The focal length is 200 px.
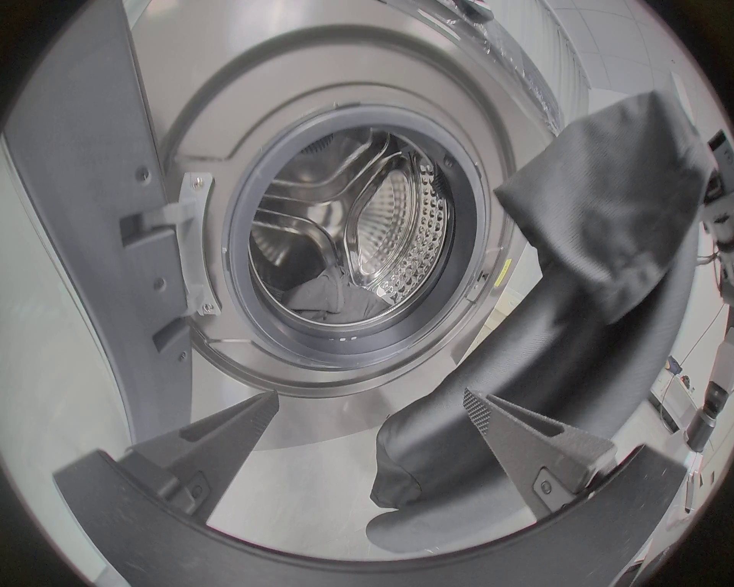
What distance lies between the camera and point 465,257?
283 millimetres

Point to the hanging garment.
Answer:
(604, 229)

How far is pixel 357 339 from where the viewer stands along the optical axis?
0.339 m

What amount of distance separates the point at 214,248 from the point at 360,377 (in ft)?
0.929

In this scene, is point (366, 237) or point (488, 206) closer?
point (488, 206)

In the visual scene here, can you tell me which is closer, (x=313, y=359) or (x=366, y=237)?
(x=313, y=359)

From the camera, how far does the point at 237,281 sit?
0.164m

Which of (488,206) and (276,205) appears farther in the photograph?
(276,205)

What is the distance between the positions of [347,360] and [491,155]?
34.5 centimetres

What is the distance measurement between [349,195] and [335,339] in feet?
1.050

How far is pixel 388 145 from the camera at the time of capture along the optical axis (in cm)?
41.5

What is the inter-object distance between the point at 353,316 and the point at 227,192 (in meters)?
0.350

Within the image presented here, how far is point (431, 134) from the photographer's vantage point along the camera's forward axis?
0.510 ft

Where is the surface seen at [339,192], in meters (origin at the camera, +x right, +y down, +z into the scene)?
(-0.061, -0.226, 0.418)

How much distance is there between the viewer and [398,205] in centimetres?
49.1

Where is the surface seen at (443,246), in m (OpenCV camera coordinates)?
(0.137, -0.082, 0.337)

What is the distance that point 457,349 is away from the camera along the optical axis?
1.344 ft

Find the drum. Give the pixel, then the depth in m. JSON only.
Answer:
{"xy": [382, 229], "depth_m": 0.525}

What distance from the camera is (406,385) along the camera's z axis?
1.309 feet
